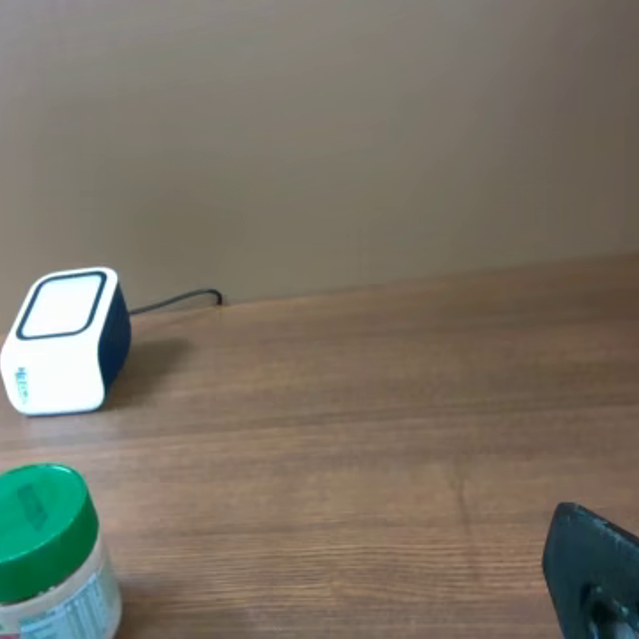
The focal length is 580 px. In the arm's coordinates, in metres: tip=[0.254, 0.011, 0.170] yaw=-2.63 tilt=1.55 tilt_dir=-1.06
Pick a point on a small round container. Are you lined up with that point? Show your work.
Small round container: pixel (50, 595)
Where the gripper would land, going straight down: below the picture
Error right in the picture: about -0.112 m
Error up in the picture: about 0.094 m
Picture right, in the arm's axes = (cos(yaw), sin(yaw)) = (cos(-2.63), sin(-2.63)) = (-0.872, -0.490)
Picture up, in the arm's axes = (-sin(yaw), cos(yaw)) = (0.490, -0.872)
Move = error right * picture right + error up * picture up = -0.112 * (-0.872, -0.490) + 0.094 * (0.490, -0.872) = (0.144, -0.027) m
Target = tip + move = (0.254, 0.011) + (0.144, -0.027) = (0.398, -0.016) m
Length of the move = sqrt(0.144^2 + (-0.027)^2) = 0.147 m
Lined up (within 0.02 m)? 0.147 >= 0.02, so no
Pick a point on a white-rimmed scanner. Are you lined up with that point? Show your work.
White-rimmed scanner: pixel (66, 347)
Where the gripper would land, going straight down: below the picture
Error right in the picture: about -0.192 m
Error up in the picture: about 0.346 m
Picture right, in the arm's axes = (cos(yaw), sin(yaw)) = (cos(-2.63), sin(-2.63)) = (-0.872, -0.490)
Picture up, in the arm's axes = (-sin(yaw), cos(yaw)) = (0.490, -0.872)
Move = error right * picture right + error up * picture up = -0.192 * (-0.872, -0.490) + 0.346 * (0.490, -0.872) = (0.337, -0.208) m
Target = tip + move = (0.254, 0.011) + (0.337, -0.208) = (0.591, -0.197) m
Length of the move = sqrt(0.337^2 + (-0.208)^2) = 0.396 m
Lined up (within 0.02 m)? 0.396 >= 0.02, so no
